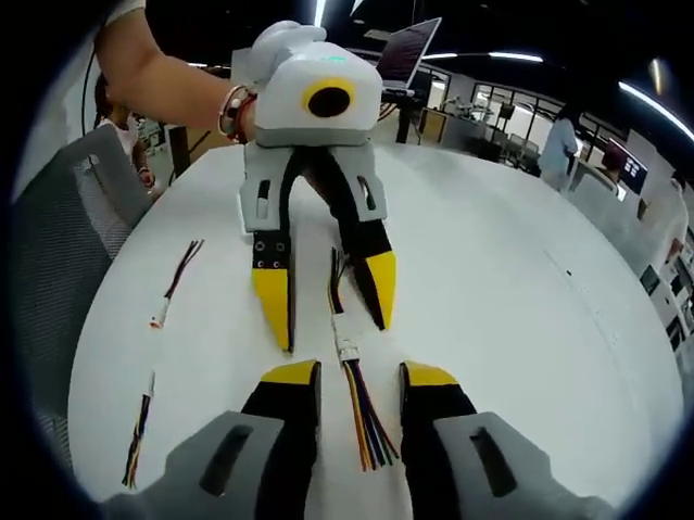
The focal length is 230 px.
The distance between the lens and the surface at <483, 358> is 130 mm.
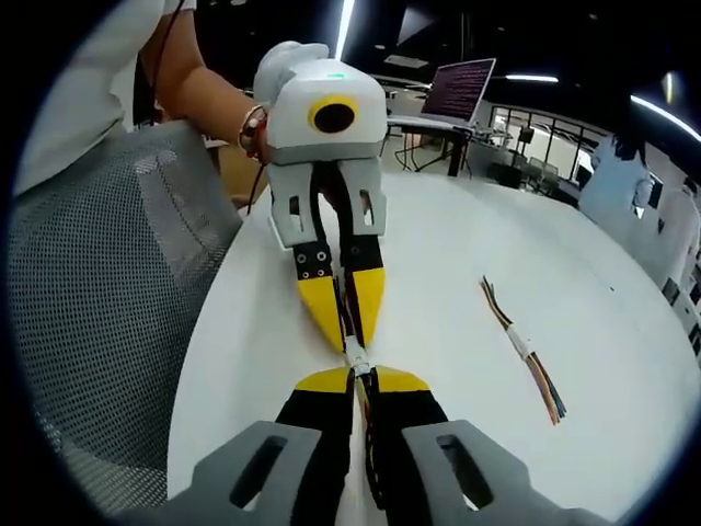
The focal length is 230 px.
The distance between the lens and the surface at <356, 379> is 122 mm.
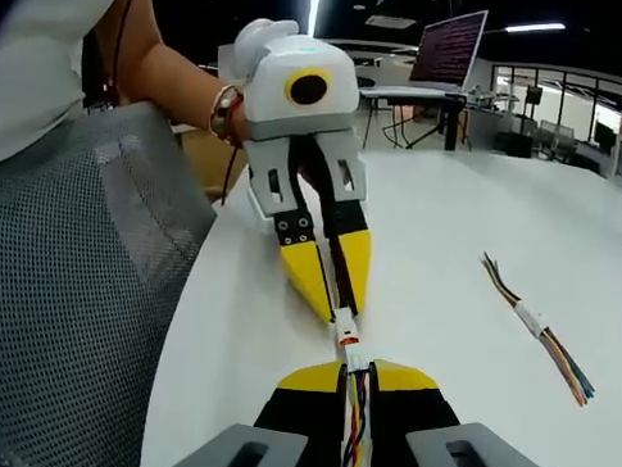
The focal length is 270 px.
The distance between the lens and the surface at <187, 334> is 169 mm.
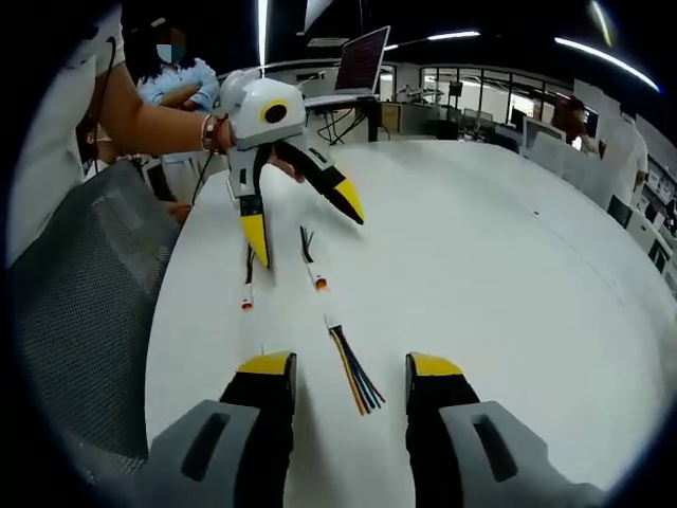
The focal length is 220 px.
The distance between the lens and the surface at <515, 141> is 2569 mm.
